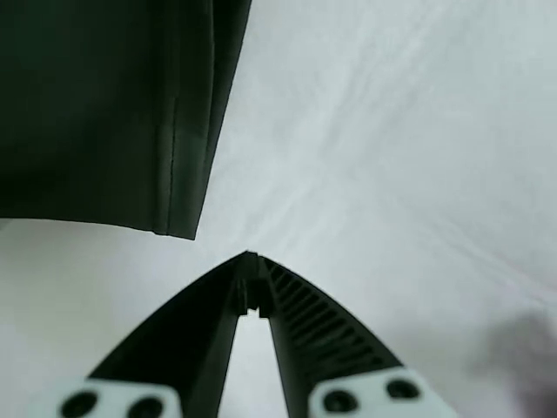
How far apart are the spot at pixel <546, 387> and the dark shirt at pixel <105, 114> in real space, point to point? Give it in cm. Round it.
28 cm
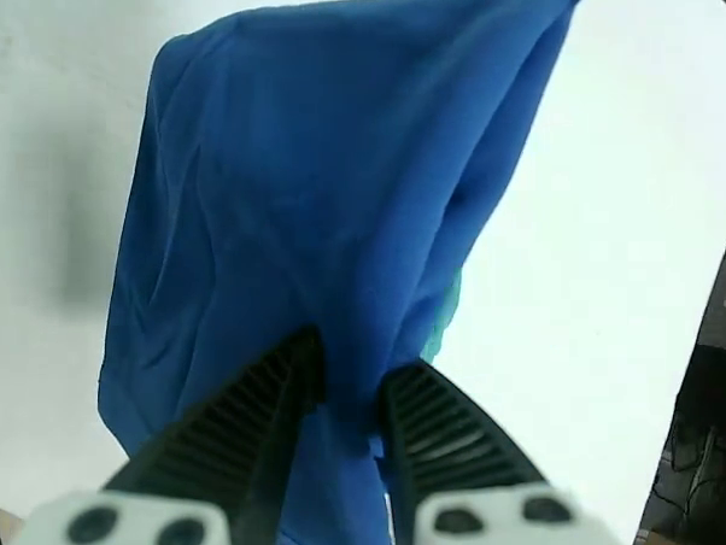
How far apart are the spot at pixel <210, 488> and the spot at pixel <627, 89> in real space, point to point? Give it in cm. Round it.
42 cm
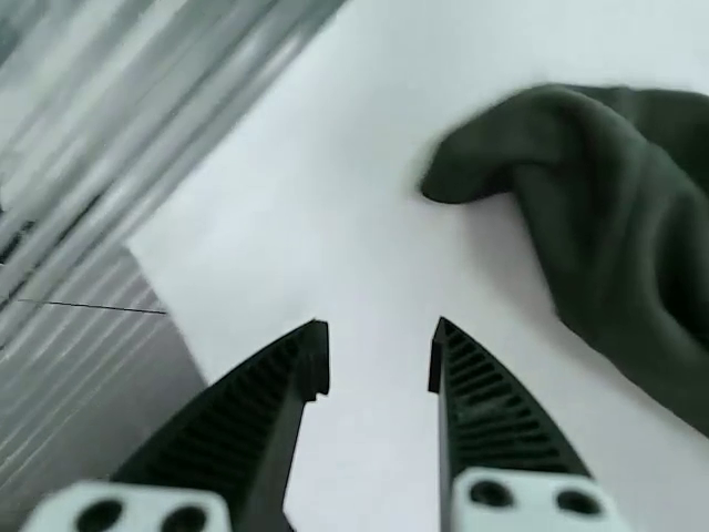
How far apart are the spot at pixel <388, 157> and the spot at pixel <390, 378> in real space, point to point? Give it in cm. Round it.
10 cm
